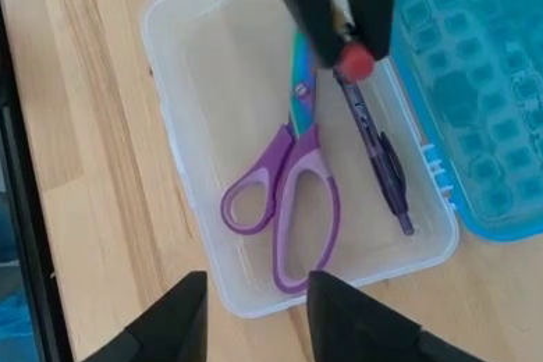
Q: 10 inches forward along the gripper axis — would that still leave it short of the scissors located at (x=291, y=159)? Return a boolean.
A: false
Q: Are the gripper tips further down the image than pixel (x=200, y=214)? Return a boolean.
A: true
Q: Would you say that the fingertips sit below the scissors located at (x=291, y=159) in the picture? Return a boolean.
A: true
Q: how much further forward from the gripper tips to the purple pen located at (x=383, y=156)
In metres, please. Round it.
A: about 0.16 metres
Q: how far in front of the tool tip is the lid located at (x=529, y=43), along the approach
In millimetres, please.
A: about 166 millimetres
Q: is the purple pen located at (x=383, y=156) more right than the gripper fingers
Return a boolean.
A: true
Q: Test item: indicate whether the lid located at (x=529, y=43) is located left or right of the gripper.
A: right
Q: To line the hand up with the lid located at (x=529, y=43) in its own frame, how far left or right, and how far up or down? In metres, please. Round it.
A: 0.16 metres right / 0.06 metres up
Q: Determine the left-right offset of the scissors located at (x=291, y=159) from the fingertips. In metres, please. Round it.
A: 0.03 metres right
